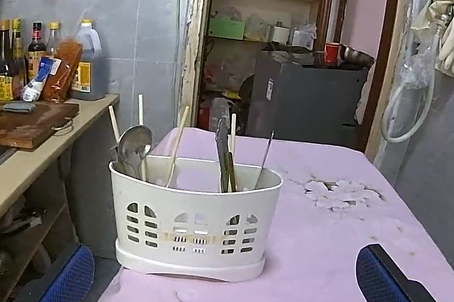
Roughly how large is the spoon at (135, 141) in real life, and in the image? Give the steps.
Physical size ≈ 4.9 cm
Opposite edges: (125, 167), (142, 125)
Size in pixels = sqrt((142 - 125)^2 + (167 - 125)^2) = 45 px
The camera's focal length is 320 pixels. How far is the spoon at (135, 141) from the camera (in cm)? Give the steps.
Depth = focal length * physical size / size in pixels = 320 * 4.9 / 45 = 34.8 cm
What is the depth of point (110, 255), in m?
1.277
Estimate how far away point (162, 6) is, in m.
0.891
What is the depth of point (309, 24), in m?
2.091
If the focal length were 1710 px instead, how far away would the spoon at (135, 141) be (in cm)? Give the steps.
Depth = focal length * physical size / size in pixels = 1710 * 4.9 / 45 = 186.2 cm
